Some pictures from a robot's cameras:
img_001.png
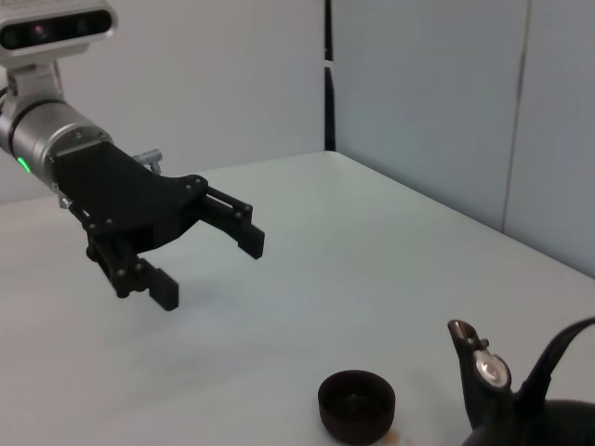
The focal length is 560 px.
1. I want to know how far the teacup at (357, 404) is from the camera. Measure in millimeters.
393
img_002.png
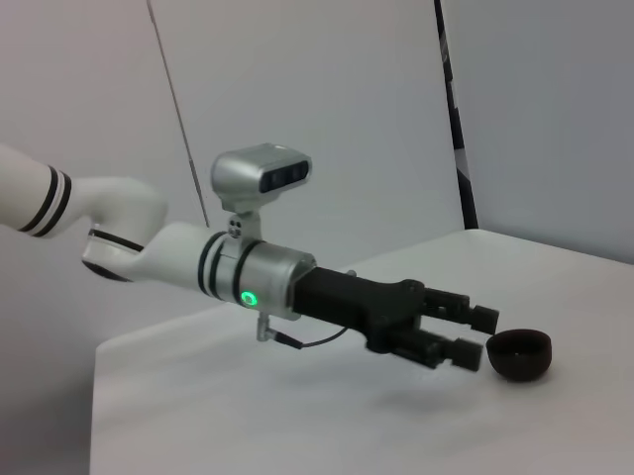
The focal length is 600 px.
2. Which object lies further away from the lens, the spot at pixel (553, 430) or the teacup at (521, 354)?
teacup at (521, 354)
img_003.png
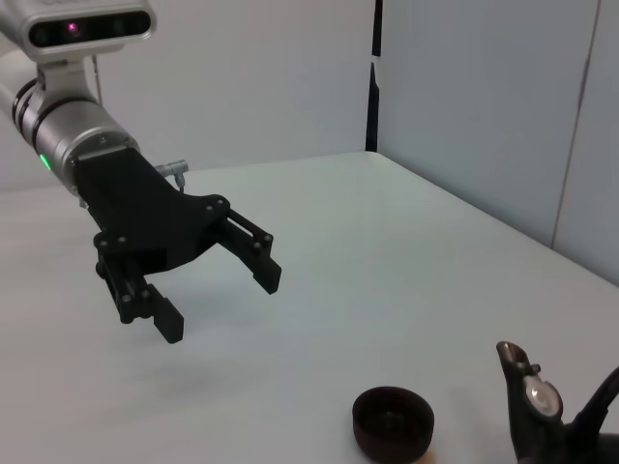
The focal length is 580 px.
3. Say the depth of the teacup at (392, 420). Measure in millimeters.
388
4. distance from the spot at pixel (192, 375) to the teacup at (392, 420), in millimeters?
152
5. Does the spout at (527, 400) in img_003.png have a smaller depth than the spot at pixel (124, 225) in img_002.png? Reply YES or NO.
YES.
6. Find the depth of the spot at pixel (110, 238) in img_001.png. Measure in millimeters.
344
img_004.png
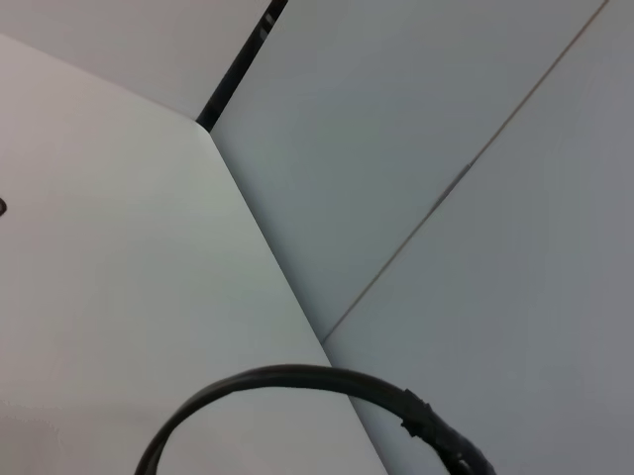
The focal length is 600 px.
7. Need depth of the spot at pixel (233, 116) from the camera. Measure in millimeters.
772
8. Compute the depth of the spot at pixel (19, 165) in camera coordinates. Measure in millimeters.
465
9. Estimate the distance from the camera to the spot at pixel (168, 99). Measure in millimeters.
755
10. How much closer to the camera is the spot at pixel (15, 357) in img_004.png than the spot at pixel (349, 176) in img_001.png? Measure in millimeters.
535
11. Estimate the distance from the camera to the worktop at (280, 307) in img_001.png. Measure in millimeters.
524
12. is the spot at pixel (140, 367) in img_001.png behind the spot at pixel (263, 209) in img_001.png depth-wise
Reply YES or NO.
NO.
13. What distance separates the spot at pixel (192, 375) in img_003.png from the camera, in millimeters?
439
